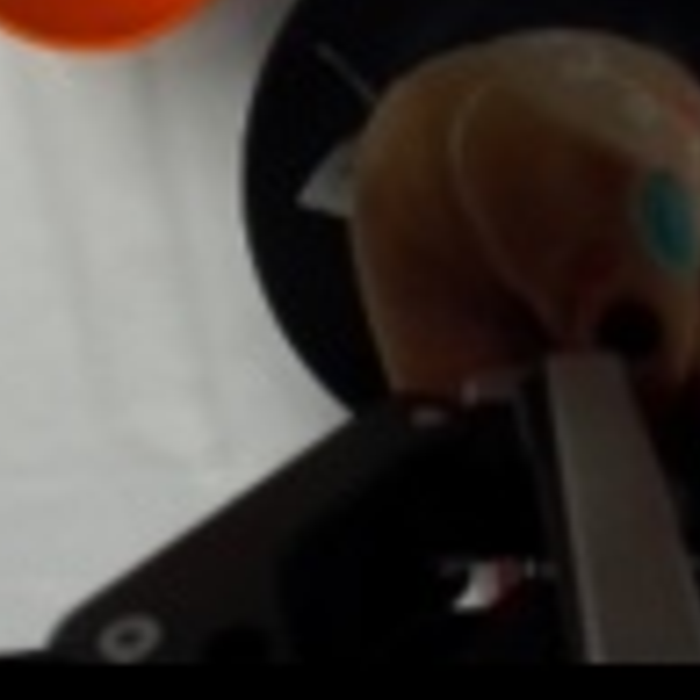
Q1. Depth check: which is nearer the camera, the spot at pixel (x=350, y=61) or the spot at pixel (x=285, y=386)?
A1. The spot at pixel (x=350, y=61).

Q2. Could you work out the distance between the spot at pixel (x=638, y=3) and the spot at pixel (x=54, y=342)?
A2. About 23.2 centimeters.

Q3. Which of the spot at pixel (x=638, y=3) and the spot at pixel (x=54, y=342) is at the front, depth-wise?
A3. The spot at pixel (x=638, y=3).

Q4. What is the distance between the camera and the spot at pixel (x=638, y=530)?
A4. About 8.2 centimeters.

